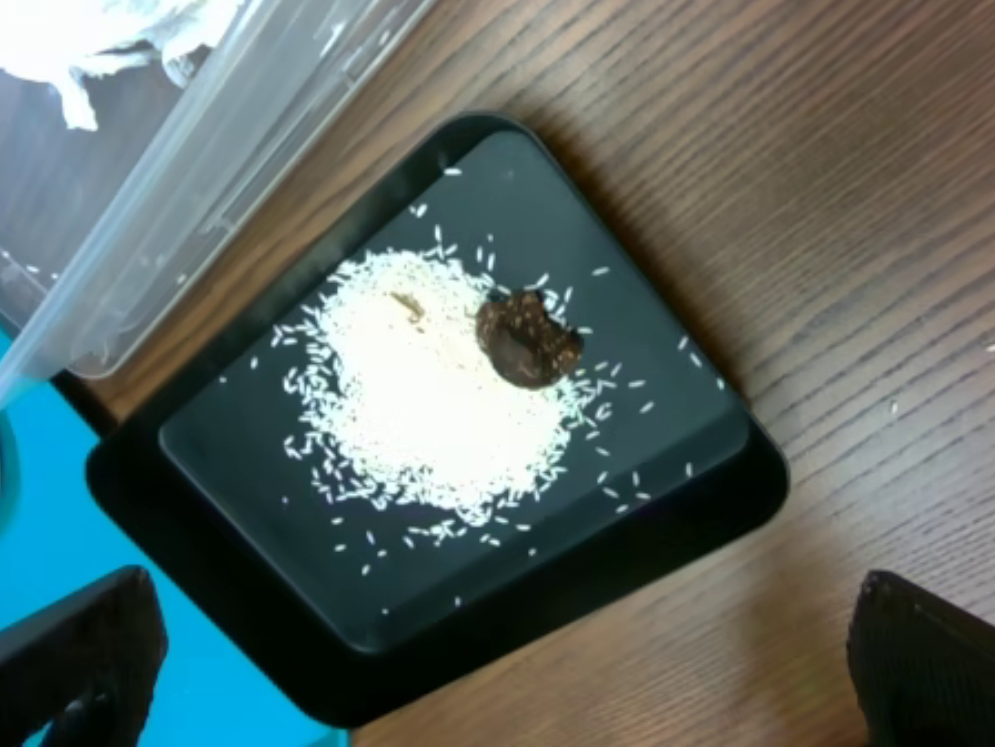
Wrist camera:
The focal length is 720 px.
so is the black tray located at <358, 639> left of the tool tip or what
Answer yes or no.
Yes.
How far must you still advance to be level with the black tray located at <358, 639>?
The black tray located at <358, 639>: 21.3 cm.
